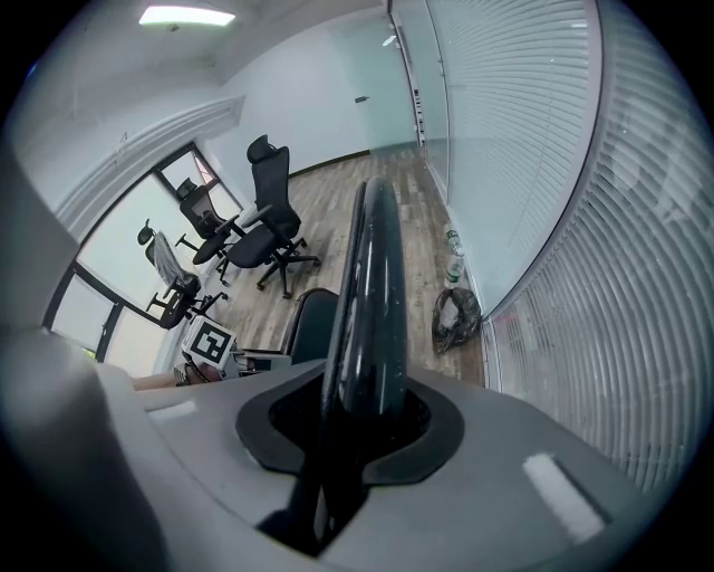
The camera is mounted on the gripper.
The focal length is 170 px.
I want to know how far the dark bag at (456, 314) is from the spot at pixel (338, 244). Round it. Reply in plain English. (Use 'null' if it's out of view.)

The 3D distance between the dark bag at (456, 314) and the spot at pixel (338, 244) comes to 1.1 meters.

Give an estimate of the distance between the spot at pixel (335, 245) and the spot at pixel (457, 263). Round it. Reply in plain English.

The estimated distance from the spot at pixel (457, 263) to the spot at pixel (335, 245) is 1.1 meters.

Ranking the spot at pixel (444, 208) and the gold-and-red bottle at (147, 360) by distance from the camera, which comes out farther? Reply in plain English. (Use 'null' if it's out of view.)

null

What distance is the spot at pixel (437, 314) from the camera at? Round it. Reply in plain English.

The depth at the spot at pixel (437, 314) is 0.9 meters.

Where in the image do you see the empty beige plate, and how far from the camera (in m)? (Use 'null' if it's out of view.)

null

